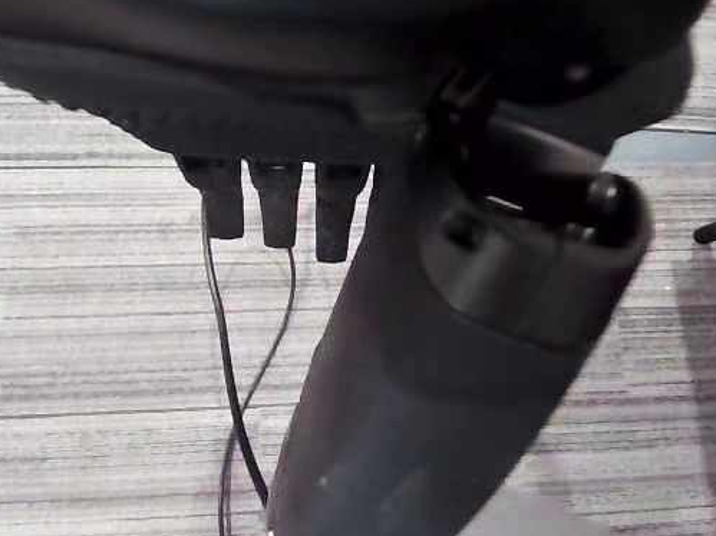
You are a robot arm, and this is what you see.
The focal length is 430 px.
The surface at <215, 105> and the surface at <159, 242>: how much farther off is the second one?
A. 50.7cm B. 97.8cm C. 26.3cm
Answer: A
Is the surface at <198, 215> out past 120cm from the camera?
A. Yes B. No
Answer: B
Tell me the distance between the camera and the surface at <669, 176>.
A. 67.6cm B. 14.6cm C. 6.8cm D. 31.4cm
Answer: A
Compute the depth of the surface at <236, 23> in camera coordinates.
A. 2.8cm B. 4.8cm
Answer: B
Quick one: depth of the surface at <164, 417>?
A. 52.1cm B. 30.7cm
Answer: A
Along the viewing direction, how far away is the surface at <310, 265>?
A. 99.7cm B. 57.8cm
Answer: B
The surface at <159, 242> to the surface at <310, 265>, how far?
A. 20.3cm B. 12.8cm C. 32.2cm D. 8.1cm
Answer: A
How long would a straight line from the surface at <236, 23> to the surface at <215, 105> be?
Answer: 1.3cm.
